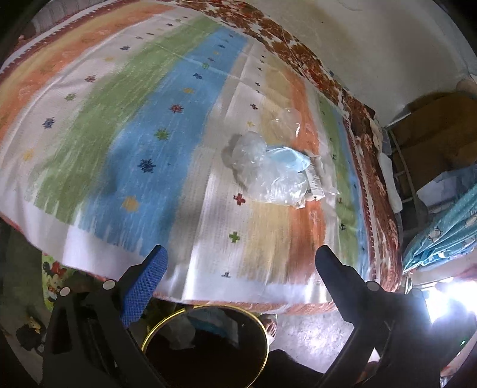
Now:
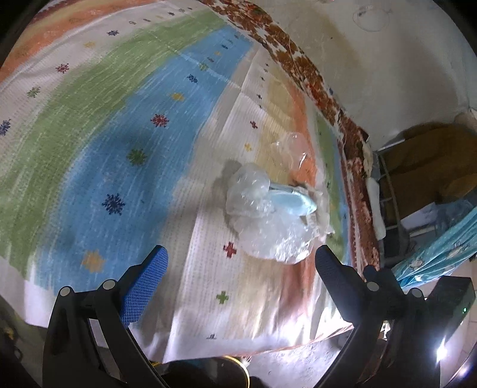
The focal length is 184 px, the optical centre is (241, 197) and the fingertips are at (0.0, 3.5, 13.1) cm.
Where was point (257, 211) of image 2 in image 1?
[255, 160]
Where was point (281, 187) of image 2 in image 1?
[275, 146]
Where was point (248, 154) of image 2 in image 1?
[251, 129]
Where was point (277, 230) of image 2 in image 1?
[274, 176]
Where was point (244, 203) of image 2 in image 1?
[243, 155]
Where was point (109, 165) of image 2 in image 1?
[142, 140]
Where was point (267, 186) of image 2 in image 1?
[263, 145]
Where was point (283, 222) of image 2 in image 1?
[278, 170]
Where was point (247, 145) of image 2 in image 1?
[250, 122]
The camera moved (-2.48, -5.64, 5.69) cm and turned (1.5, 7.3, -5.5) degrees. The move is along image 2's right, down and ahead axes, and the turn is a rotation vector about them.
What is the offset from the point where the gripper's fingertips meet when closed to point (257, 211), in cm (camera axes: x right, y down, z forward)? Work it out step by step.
In image 1: (255, 160)
Lens distortion: small
Corrected for the turn = (255, 160) rotated by (-1.5, -7.3, 5.5) degrees = (235, 165)
Shift in y = 165 - 211 = -46 px
Pixels from centre = 165 - 197 = -32 px
Depth = (focal length * move down - pixels from centre * move ahead) / shift = (184 * (-5.64) - (-32) * 5.69) / (-46) = (-1037.76 - (-182.08)) / (-46) = -855.68 / (-46) = 18.6 cm
Right of the camera = (x - centre x) * depth / focal length = (257 - 241) * 18.6 / 184 = 1.6 cm
Down from the camera = (y - centre y) * depth / focal length = (211 - 197) * 18.6 / 184 = 1.4 cm
From the fingertips = (right, down, depth) - fingertips = (1.6, 1.4, 18.6) - (0.0, 3.5, 13.1) = (1.6, -2.1, 5.5) cm
Between the fingers? no
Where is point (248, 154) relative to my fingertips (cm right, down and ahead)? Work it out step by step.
In image 1: (251, 129)
Lens distortion: too large to triangulate
Estimated depth: about 29.8 cm
Right of the camera: about 1.2 cm
Down from the camera: about -7.1 cm
From the fingertips = (right, down, depth) - fingertips = (1.2, -7.1, 29.8) - (0.0, 3.5, 13.1) = (1.2, -10.6, 16.7) cm
Between the fingers? no
